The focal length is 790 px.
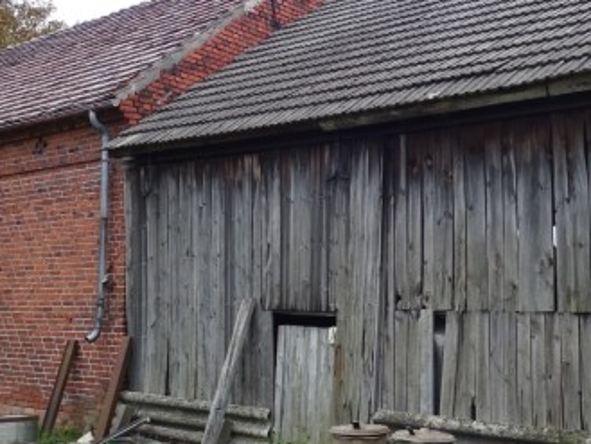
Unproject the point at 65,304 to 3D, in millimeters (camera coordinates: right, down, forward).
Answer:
(-3037, 1105, 10766)

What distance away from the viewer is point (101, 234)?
33.7 ft

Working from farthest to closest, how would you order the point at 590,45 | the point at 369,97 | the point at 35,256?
the point at 35,256, the point at 369,97, the point at 590,45

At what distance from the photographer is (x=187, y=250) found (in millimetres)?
9548

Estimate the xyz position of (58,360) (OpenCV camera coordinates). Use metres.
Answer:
(-3.14, 1.85, 10.78)

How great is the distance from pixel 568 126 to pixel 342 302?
9.23ft

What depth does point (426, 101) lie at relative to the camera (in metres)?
7.14

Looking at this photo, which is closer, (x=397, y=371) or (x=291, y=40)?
(x=397, y=371)

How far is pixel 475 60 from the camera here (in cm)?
755

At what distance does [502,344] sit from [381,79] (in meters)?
3.10

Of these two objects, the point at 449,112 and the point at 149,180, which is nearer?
the point at 449,112

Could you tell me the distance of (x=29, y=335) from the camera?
11.3m

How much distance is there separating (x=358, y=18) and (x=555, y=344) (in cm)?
638

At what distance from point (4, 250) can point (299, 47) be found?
17.1 ft

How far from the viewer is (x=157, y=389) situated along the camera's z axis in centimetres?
959

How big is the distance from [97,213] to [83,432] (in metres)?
2.79

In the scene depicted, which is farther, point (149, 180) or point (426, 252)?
point (149, 180)

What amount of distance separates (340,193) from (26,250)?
5.50 meters

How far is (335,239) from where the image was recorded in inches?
317

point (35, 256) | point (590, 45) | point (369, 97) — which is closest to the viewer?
point (590, 45)

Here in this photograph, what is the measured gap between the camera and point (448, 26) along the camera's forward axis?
9.07 m

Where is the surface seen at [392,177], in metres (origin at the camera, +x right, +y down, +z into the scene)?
(0.96, -0.44, 7.68)

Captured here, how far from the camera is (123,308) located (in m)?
10.0
